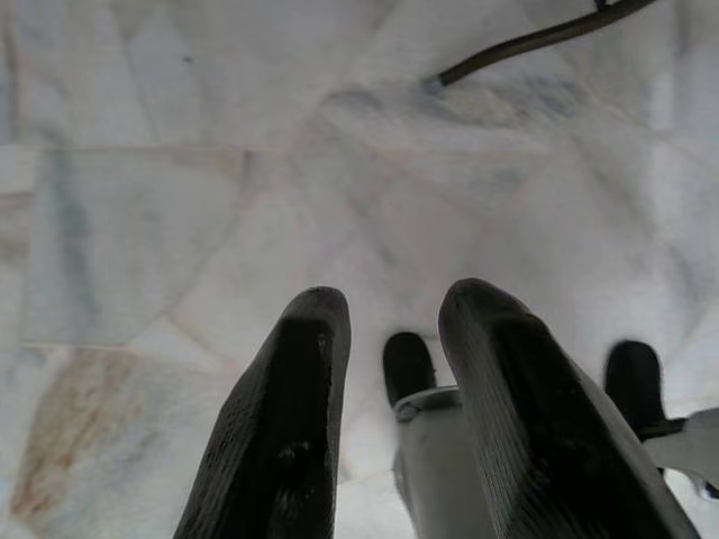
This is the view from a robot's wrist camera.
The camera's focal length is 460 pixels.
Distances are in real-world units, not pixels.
How far apart, point to point, are the point at (470,91) and the point at (91,417)? Roughly is fine. Spell it out.
Answer: Seventy-four centimetres
Using depth, how far is the point at (429,273) from the point at (367,163)? Roughly is fine. Spell it out.
Answer: Nineteen centimetres
depth from camera for the point at (470,91)
Roughly is fine. Spell it out.
Answer: Sixty-eight centimetres
Along the viewing direction, how far away is the point at (429,273)? Roughly is fine. Spell it out.
Answer: Sixty-six centimetres
Estimate the camera's range to the point at (211,208). Roughly is fine. Spell it out.
Answer: Sixty-nine centimetres
Tell me the distance from the viewpoint to the point at (54,515). Roughly is fine. Spell it out.
Answer: Sixty-seven centimetres
Give me the range from the camera to the point at (91,417). Roughly is fine. Spell it out.
Answer: Sixty-eight centimetres
